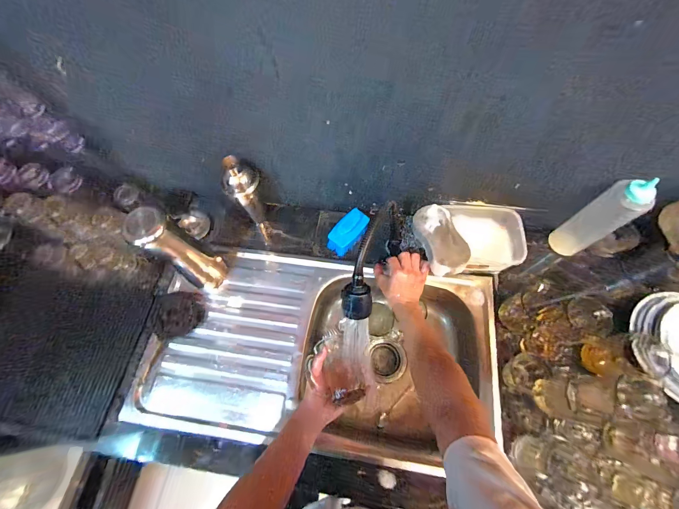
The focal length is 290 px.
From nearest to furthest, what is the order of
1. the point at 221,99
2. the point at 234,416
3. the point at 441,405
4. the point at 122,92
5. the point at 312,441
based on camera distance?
the point at 441,405, the point at 312,441, the point at 234,416, the point at 122,92, the point at 221,99

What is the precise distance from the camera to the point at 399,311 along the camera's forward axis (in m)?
0.624

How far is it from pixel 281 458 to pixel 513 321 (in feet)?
1.732

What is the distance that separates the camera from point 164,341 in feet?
2.096

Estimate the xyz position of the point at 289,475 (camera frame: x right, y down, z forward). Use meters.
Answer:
(-0.080, 0.352, 0.469)

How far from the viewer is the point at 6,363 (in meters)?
0.736

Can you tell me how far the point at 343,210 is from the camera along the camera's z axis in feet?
2.501

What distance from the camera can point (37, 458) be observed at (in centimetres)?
82.6

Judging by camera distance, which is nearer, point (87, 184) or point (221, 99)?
point (87, 184)

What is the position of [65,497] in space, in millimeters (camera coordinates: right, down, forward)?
(-908, 804, 974)

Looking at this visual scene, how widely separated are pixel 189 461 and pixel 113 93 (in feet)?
2.565

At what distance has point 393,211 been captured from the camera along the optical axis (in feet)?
2.369

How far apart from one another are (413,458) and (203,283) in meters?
0.603

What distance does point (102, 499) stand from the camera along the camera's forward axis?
1.051 meters

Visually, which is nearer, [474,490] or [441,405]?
[474,490]

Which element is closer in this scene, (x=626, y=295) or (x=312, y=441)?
(x=312, y=441)

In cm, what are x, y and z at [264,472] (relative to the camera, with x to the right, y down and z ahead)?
(-11.8, 34.2, 46.1)

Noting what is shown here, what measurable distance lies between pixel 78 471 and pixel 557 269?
161.7 cm

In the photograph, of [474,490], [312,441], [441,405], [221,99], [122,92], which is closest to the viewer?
[474,490]

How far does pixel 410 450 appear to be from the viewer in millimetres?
633

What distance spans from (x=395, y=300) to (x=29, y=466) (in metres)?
1.114

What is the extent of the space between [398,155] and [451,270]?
29.7cm

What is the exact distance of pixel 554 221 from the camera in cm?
67.0
